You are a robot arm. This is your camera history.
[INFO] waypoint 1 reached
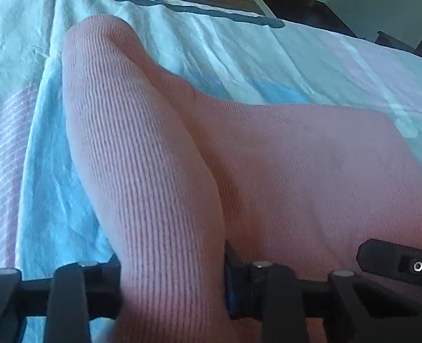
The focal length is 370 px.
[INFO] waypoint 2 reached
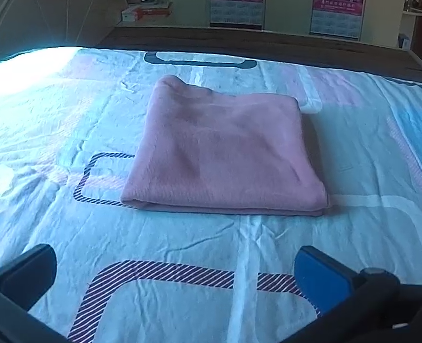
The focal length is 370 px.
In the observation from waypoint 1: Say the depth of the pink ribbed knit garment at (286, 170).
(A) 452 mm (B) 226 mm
(B) 226 mm
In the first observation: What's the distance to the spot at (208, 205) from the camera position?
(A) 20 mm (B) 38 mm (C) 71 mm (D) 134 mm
(D) 134 mm
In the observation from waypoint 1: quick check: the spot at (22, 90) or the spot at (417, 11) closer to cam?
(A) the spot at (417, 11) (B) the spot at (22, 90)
(B) the spot at (22, 90)
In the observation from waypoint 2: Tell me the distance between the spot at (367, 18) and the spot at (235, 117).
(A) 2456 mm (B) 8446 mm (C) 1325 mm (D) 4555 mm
(A) 2456 mm
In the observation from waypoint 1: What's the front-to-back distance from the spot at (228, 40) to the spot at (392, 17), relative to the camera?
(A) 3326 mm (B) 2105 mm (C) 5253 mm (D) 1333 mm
(B) 2105 mm
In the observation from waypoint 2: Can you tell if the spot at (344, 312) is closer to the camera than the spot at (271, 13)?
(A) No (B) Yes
(B) Yes
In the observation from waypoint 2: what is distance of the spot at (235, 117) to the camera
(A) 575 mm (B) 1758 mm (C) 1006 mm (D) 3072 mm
(A) 575 mm
